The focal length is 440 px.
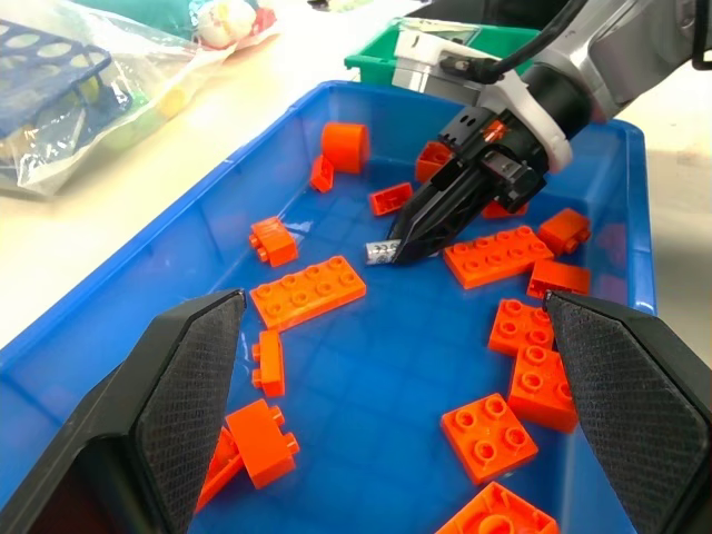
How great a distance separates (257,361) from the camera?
0.222 m

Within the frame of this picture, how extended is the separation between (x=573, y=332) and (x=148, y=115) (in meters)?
0.416

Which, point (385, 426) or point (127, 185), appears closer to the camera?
point (385, 426)

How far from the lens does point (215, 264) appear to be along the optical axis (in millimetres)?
260

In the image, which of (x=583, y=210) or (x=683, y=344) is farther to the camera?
(x=583, y=210)

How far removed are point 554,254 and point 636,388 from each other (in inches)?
8.53

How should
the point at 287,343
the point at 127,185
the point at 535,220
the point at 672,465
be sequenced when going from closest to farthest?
1. the point at 672,465
2. the point at 287,343
3. the point at 535,220
4. the point at 127,185

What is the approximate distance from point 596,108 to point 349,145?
0.167m

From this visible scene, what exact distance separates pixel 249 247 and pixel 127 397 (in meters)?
0.229

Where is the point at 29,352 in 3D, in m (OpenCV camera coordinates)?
(-0.125, 0.032, 0.167)

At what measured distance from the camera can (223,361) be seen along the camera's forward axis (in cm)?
8.8

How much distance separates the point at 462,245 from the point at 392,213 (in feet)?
0.202

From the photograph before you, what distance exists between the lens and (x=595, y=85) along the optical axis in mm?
226

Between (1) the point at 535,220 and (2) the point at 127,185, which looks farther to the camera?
(2) the point at 127,185

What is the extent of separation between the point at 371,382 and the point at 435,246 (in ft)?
0.304

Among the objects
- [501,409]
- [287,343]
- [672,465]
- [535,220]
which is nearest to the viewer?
[672,465]

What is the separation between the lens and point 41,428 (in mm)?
179

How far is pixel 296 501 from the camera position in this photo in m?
0.180

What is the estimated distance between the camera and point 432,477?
18.3cm

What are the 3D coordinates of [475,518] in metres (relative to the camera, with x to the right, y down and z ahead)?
(0.045, 0.092, 0.160)

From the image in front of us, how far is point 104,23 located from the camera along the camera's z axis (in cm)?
40.2

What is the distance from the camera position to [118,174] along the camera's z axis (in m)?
0.381

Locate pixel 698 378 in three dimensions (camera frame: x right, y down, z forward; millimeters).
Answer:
(50, 16, 63)
